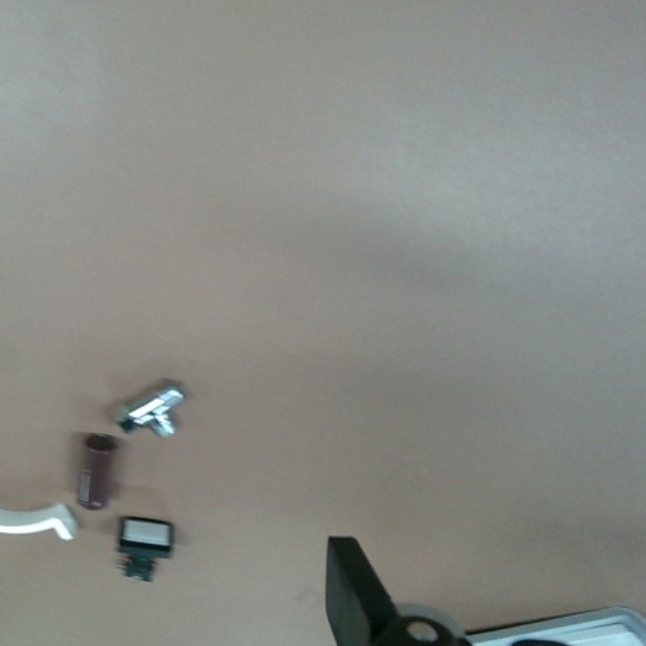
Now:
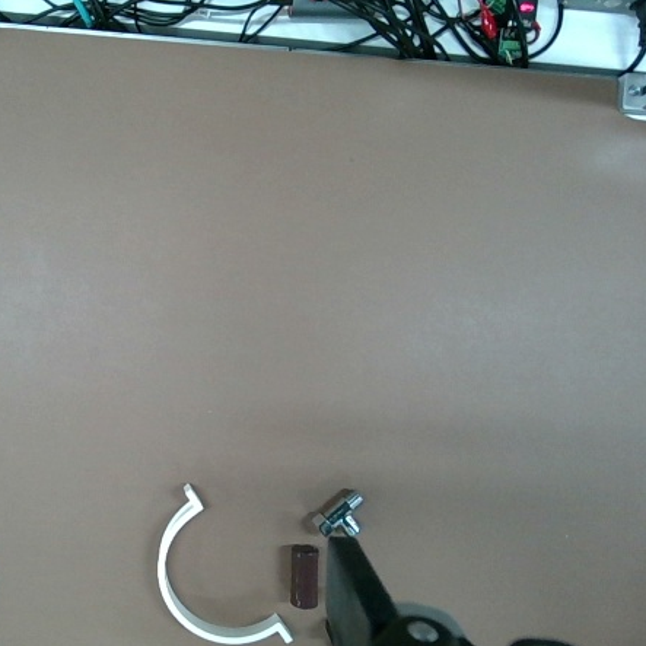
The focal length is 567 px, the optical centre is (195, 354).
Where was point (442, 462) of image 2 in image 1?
[298, 367]
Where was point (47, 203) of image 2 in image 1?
out of view
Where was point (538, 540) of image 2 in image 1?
[390, 471]
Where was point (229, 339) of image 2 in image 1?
[30, 148]
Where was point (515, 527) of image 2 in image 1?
[367, 453]
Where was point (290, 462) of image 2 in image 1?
[99, 335]
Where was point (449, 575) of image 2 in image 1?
[275, 492]
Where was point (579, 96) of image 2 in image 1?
out of view
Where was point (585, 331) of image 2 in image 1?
[535, 229]
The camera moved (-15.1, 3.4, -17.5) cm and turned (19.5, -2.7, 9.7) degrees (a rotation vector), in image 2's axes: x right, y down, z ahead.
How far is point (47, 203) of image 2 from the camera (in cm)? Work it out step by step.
In image 1: out of view, so can't triangulate
Estimated depth ≈ 61.8 cm
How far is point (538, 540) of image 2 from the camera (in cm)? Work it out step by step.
In image 1: (390, 471)
Lens distortion: small
With the camera's turn undone = (390, 471) rotated by (-19.5, 2.7, -9.7) degrees = (487, 655)
Parallax in y = 655 - 540 = 115 px
Pixels from centre = 655 - 354 = 301 px
Depth = (focal length * move down - pixels from centre * move ahead) / parallax = (567 * 3.4 - 301 * (-17.5)) / 115 = (1927.8 - (-5267.5)) / 115 = 7195.3 / 115 = 62.6 cm
